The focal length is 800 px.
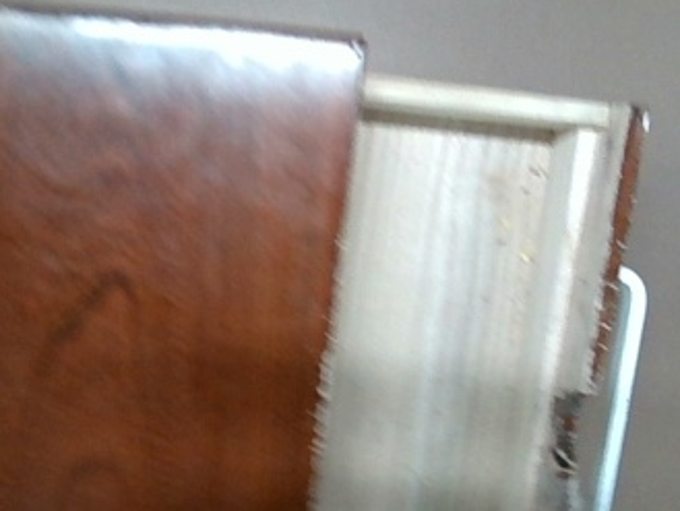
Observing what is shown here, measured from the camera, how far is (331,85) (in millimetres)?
352

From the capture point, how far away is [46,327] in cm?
35.5

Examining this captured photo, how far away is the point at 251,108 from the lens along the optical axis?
351 mm

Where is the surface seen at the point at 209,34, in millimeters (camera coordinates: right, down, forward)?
(-57, -95, 347)

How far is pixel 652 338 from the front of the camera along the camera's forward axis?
0.59m

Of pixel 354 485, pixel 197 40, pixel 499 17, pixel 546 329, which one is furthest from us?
pixel 499 17

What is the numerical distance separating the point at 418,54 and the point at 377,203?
0.16 m

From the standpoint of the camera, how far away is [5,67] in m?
0.34

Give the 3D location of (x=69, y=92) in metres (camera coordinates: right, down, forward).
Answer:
(-0.118, -0.071, 0.345)

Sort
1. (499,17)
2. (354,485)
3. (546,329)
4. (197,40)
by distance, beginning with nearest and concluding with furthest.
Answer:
(197,40)
(546,329)
(354,485)
(499,17)

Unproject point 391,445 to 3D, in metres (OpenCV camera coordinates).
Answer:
(0.029, 0.110, 0.461)

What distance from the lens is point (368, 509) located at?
0.47 meters

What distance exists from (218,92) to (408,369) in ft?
0.64

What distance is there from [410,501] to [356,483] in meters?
0.03

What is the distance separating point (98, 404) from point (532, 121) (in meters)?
0.25

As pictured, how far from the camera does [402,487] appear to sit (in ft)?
1.52

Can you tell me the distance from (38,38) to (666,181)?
43.0 cm

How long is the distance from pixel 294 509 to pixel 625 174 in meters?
0.22

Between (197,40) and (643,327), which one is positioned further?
(643,327)

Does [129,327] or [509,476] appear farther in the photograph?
[509,476]

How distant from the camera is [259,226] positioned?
356 millimetres

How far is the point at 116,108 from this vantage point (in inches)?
13.67
